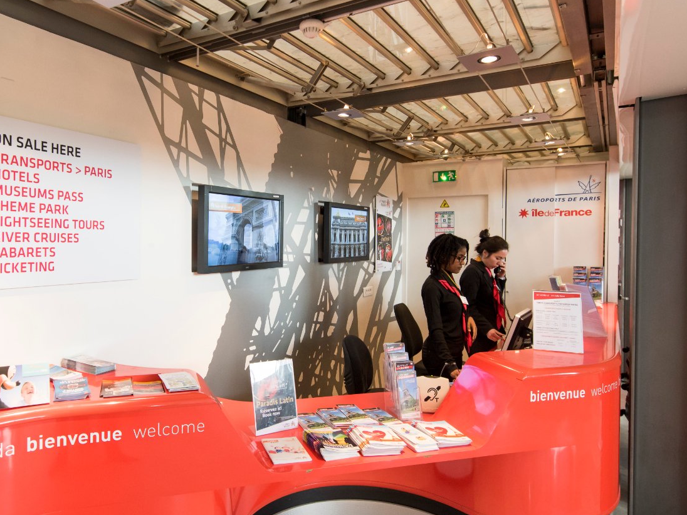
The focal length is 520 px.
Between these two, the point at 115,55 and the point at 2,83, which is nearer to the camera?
the point at 2,83

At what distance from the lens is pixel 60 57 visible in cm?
262

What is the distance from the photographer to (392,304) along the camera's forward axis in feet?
24.9

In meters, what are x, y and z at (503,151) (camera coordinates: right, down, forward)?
(2.16, -1.46, 7.45)

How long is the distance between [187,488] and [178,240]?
72.5 inches

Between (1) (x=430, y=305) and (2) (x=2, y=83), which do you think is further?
(1) (x=430, y=305)

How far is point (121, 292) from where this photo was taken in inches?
116

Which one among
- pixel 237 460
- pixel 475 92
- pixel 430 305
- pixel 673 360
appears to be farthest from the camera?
pixel 475 92

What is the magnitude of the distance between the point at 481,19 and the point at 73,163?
2557 mm

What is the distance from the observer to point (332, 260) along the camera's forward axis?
544 cm

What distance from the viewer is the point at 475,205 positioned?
7967 millimetres

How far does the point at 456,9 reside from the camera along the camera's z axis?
10.2 feet

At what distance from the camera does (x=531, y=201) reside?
782 cm

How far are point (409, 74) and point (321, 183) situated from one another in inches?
59.4

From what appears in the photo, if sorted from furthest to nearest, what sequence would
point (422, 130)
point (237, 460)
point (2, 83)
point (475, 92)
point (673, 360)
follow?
point (422, 130)
point (475, 92)
point (673, 360)
point (2, 83)
point (237, 460)

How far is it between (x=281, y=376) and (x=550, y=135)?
5575 mm

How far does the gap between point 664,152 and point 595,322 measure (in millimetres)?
1337

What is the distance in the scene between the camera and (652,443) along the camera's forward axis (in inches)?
115

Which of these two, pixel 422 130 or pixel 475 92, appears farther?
pixel 422 130

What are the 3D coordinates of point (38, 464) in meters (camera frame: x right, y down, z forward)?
(-1.11, 0.75, 1.75)

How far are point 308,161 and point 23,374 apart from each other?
11.8 feet

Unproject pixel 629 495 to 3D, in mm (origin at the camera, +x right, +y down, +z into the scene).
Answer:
(1519, 1286, 2966)

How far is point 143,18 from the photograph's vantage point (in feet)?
8.71
